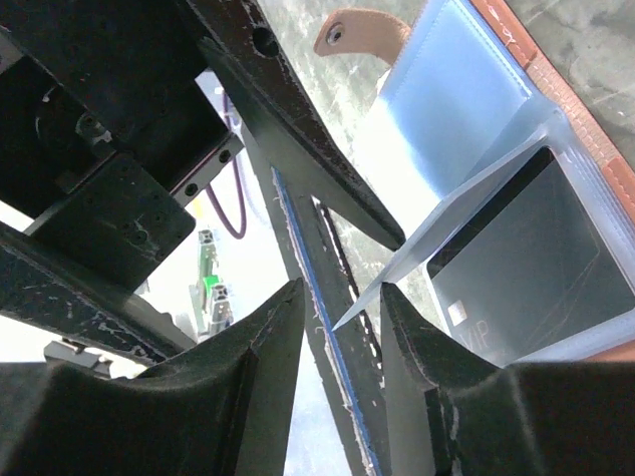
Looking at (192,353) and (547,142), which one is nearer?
(192,353)

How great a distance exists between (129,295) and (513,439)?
14.7 centimetres

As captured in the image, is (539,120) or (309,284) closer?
(539,120)

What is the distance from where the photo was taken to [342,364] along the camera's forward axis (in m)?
0.339

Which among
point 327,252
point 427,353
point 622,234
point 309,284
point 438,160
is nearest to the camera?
point 427,353

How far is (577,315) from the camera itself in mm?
128

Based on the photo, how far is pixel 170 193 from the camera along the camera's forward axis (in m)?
0.170

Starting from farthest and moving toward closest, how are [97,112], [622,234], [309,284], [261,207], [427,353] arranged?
1. [261,207]
2. [309,284]
3. [97,112]
4. [622,234]
5. [427,353]

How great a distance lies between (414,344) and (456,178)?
0.102 meters

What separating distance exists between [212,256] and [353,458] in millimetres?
624

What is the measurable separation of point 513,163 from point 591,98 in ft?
0.096

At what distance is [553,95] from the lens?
0.440 ft

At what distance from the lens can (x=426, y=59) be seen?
171mm

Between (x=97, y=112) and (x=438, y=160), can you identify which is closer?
(x=97, y=112)

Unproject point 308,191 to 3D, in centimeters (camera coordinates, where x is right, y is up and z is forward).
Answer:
(-0.3, 1.8, 17.2)

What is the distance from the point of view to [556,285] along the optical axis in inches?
5.22

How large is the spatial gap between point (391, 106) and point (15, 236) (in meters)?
0.149

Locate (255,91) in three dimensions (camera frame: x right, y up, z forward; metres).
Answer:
(-0.019, 0.046, 0.137)

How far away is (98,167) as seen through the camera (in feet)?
0.488

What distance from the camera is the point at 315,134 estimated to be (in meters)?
0.143

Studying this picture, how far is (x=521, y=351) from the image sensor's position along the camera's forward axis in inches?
5.87

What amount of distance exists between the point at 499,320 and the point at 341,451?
0.859 feet

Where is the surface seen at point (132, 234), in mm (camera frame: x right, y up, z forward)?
(-67, 1, 165)
